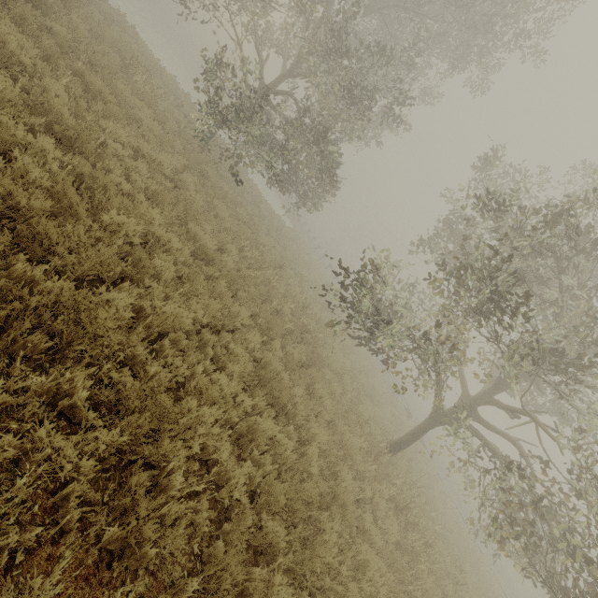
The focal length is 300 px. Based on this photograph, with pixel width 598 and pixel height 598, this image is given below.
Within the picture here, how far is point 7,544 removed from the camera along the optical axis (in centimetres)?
200

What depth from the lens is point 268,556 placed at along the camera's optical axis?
396 cm

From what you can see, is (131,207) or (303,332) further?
(303,332)

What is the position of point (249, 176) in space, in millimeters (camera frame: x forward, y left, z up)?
(28719, 4712, 11802)

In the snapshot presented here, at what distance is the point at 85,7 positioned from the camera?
390 inches

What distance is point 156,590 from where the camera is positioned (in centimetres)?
276

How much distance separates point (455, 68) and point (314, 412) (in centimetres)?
1668

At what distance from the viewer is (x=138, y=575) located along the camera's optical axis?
2.71m

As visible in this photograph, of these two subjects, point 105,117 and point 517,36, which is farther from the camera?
point 517,36

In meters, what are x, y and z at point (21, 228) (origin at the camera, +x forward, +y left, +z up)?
(3.46, 3.21, 0.82)

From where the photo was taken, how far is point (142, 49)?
47.5ft

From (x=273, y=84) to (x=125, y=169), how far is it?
10.1 m

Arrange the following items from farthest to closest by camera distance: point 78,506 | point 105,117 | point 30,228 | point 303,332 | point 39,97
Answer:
point 303,332 > point 105,117 > point 39,97 > point 30,228 > point 78,506

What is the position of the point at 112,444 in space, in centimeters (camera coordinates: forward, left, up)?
(289, 180, -140)

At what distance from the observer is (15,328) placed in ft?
8.84

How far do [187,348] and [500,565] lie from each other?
24611 millimetres

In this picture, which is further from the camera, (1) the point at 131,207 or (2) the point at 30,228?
(1) the point at 131,207

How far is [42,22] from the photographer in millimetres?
6805

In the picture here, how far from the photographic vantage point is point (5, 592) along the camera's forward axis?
2.01 m

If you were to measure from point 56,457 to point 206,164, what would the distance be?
37.3 ft

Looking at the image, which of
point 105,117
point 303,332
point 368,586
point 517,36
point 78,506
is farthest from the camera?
point 517,36
